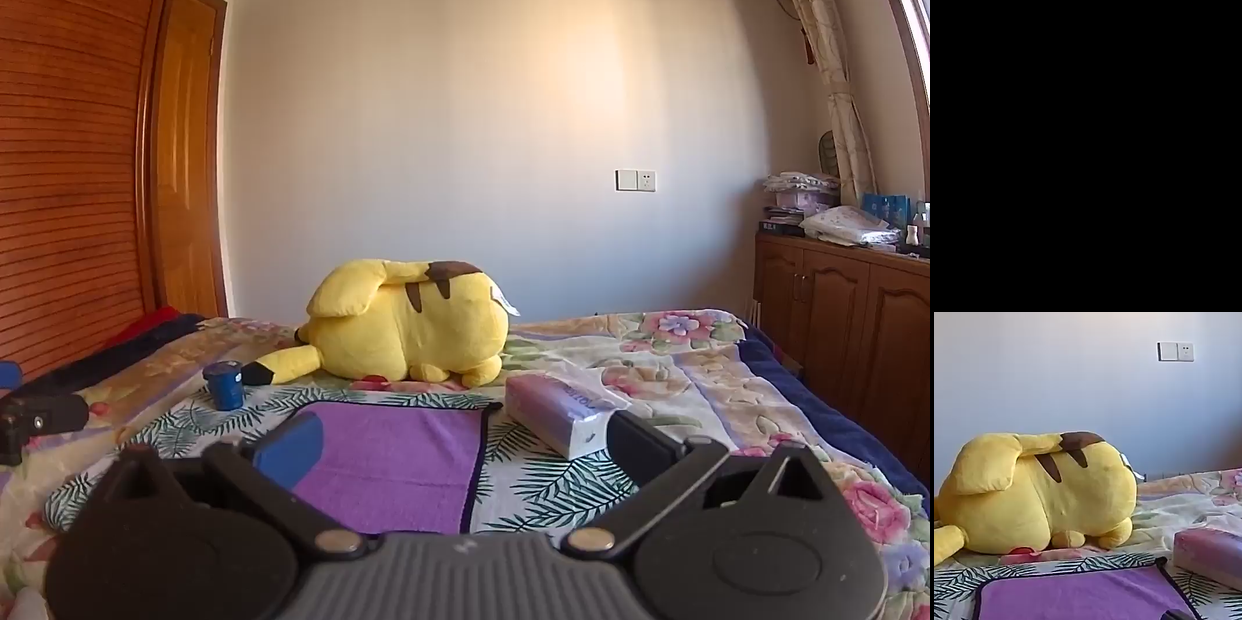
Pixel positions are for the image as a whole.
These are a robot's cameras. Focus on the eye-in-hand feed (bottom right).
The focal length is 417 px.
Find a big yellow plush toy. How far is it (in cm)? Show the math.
Position in the image: (1041, 491)
Edge pixels: (1011, 433), (1024, 551)
Size in the image = sqrt((1024 - 1011)^2 + (551 - 433)^2) = 119 px
Actual size: about 22.8 cm
Distance = focal length * actual size / size in the image = 417 * 22.8 / 119 = 79.9 cm
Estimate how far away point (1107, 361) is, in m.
1.685
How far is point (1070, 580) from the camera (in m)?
0.617
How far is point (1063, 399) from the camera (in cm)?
173.2
